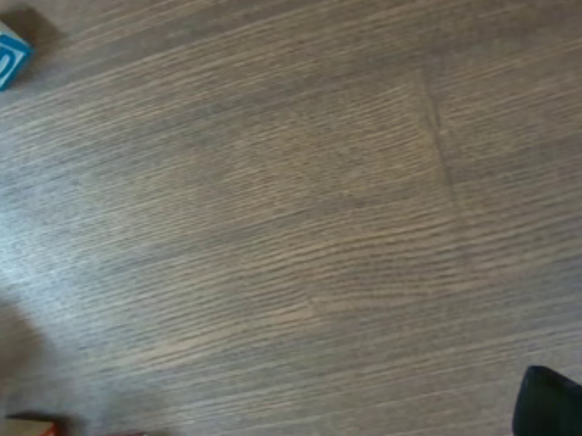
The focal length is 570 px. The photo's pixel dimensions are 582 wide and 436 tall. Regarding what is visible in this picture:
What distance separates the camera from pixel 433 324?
273 millimetres

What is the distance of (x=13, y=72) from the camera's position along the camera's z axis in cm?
28.2

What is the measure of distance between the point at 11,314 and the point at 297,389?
0.500 ft

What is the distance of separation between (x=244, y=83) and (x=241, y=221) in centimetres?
6.8

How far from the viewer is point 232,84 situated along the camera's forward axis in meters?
0.276

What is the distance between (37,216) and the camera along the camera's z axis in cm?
28.6

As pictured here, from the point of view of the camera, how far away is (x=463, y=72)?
0.878 ft

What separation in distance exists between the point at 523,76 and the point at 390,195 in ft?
0.266

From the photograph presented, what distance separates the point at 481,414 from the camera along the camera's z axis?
0.273 meters

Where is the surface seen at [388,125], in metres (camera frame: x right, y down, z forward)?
(0.045, -0.044, 0.271)

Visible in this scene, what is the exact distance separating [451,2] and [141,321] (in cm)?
21.5

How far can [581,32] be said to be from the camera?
0.864ft

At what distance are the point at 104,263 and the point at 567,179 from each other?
223mm

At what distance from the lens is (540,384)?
0.093 m

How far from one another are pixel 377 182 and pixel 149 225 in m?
0.114

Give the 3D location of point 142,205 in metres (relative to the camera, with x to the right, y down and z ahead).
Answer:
(-0.075, -0.006, 0.281)

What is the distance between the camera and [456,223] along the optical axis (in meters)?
0.270

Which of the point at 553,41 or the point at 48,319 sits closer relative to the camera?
the point at 553,41

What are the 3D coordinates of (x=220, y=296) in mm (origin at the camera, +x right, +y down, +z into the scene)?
(-35, 38, 280)
